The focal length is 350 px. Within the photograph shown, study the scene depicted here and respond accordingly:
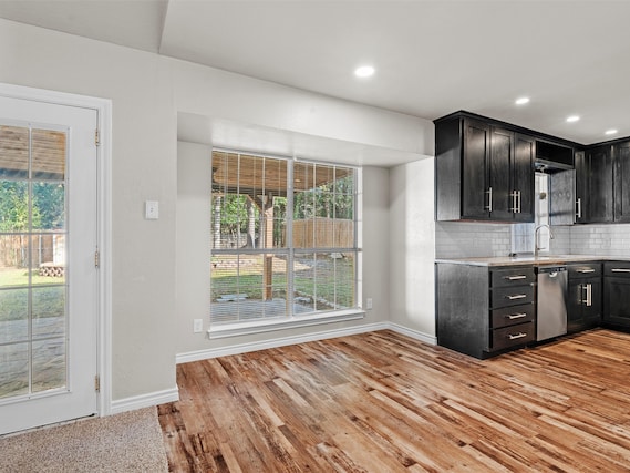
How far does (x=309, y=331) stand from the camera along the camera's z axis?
398 centimetres

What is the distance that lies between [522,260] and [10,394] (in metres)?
4.34

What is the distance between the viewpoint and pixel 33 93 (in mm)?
2114

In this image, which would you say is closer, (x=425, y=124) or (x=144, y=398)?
(x=144, y=398)

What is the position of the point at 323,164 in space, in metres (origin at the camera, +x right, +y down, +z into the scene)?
(0.10, -0.85, 4.19)

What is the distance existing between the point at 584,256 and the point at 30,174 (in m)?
6.13

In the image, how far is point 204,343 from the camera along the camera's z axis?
3.38 m

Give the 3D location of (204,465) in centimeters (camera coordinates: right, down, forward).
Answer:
(-57, 118, 182)

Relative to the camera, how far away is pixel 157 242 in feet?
8.11

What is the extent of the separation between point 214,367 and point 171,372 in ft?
2.27

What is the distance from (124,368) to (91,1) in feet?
7.30

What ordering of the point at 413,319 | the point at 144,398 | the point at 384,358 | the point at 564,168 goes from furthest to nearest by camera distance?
the point at 564,168, the point at 413,319, the point at 384,358, the point at 144,398

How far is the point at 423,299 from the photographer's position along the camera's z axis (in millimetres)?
4054

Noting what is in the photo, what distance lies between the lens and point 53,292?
219 centimetres

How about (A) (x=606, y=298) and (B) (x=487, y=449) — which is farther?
(A) (x=606, y=298)

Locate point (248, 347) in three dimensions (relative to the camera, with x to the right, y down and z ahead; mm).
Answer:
(-676, 1122, 3576)

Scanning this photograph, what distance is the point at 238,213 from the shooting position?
3.64 m

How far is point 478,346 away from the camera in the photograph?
11.3 feet

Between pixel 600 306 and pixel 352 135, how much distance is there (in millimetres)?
3998

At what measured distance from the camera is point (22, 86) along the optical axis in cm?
209

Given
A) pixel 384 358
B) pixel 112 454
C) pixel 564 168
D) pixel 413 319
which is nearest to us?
pixel 112 454

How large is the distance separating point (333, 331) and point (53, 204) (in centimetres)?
298

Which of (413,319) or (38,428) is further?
(413,319)
